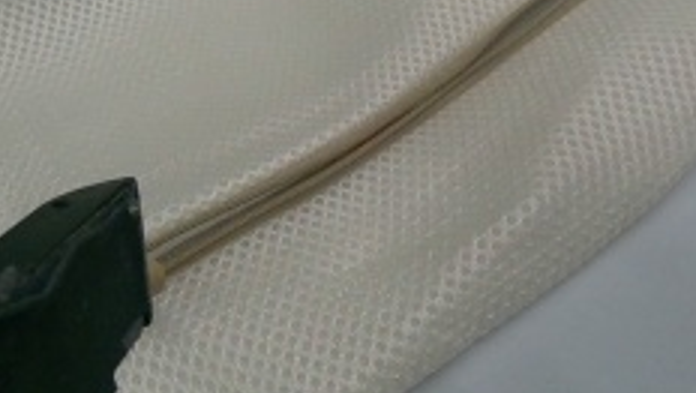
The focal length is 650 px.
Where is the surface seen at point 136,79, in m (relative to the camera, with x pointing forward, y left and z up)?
(0.238, 0.076, 0.042)

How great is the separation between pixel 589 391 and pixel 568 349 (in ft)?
0.036

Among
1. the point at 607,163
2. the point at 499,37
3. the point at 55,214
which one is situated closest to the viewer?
the point at 55,214

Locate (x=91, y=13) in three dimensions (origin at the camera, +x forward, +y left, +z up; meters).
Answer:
(0.260, 0.101, 0.072)

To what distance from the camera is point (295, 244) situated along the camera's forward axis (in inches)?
7.28

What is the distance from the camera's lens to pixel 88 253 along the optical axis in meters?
0.080

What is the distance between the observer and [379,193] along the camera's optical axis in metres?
0.191

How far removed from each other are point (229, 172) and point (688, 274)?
13.4 centimetres

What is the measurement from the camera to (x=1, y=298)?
0.067m

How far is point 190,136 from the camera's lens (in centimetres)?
21.6

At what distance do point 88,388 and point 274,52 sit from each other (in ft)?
0.566

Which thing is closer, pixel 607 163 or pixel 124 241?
pixel 124 241

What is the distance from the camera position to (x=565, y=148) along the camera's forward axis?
18.8cm

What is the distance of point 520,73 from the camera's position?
8.31 inches

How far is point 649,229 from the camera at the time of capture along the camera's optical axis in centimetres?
17.9

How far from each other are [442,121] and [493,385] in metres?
0.083

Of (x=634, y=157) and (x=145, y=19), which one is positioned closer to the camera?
(x=634, y=157)

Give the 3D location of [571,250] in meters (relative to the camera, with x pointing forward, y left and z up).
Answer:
(0.174, -0.061, -0.015)

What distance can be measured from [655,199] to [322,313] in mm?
100

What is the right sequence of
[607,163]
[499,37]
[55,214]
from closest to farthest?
[55,214]
[607,163]
[499,37]

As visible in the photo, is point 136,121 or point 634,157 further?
point 136,121

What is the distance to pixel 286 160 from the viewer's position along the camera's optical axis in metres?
0.200

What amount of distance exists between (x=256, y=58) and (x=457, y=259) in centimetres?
11.0
